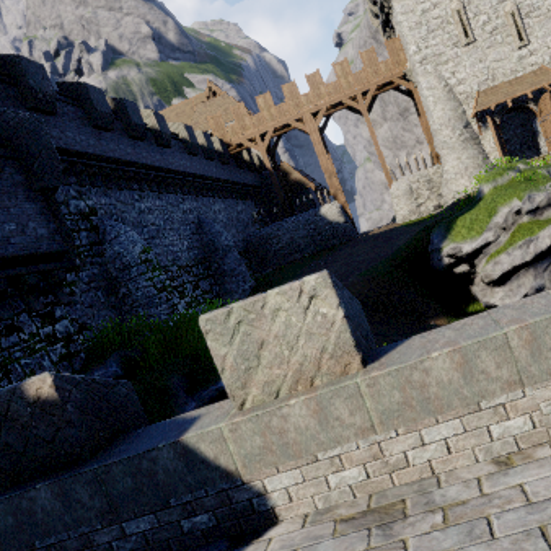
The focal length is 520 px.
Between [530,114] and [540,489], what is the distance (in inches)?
1392

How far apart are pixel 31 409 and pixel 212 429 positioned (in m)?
1.99

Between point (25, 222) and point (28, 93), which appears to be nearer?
point (25, 222)

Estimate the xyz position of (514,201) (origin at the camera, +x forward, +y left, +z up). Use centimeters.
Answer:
(2060, -999, 309)

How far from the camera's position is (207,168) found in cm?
3602

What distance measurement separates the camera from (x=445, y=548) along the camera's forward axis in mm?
3451

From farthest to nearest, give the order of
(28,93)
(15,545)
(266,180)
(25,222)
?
1. (266,180)
2. (28,93)
3. (25,222)
4. (15,545)

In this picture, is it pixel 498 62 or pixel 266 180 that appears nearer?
pixel 498 62

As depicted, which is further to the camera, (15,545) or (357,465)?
(15,545)

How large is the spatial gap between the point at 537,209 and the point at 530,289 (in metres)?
3.50

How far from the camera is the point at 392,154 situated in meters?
74.0

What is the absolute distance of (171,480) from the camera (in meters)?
5.04

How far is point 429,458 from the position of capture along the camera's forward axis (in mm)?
4434

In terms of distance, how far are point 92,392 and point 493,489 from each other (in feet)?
14.0

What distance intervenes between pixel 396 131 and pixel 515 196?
52.5 m

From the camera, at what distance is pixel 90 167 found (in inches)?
899

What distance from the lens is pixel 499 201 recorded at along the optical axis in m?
20.8

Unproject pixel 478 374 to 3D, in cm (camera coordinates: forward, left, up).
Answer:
(424, -175, -85)

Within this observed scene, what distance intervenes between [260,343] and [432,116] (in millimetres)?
32433

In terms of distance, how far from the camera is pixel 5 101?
19.0m

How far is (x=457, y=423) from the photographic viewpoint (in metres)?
4.34

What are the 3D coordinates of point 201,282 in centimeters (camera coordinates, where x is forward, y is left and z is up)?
(2959, 385, -45)

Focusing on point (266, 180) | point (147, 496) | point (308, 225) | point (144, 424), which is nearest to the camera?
point (147, 496)
